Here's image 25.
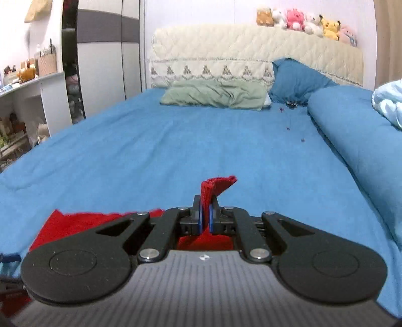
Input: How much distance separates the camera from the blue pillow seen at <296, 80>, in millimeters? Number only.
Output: 1007
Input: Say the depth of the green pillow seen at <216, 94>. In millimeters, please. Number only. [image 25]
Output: 1000
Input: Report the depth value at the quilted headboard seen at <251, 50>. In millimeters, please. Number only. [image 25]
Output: 1135
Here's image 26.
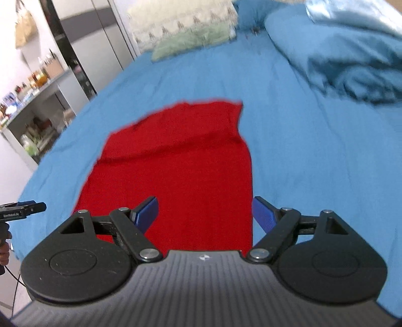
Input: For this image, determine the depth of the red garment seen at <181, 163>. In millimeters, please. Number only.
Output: 448
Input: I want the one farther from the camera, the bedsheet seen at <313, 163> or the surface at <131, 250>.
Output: bedsheet seen at <313, 163>
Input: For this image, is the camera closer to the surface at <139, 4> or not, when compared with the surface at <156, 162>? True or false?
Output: False
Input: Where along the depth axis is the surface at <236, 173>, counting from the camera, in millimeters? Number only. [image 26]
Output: 382
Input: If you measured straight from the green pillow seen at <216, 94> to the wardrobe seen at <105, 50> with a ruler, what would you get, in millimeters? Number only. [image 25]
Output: 972
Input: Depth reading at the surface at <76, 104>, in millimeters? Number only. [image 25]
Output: 1020
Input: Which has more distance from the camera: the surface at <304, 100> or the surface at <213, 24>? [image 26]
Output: surface at <213, 24>
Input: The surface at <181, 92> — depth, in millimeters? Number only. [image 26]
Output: 765
